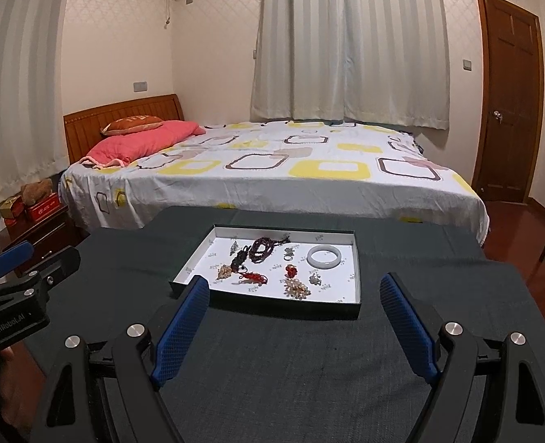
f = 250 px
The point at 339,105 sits 175.0 centimetres from the camera.
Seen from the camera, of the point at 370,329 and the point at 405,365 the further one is the point at 370,329.
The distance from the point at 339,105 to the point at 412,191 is 140.4 centimetres.
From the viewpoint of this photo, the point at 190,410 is 23.6 centimetres away.
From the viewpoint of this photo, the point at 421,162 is 87.0 centimetres away.
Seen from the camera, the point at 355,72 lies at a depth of 160.3 centimetres.
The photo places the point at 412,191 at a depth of 61.6 centimetres.
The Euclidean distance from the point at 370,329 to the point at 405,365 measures 8.1 centimetres.
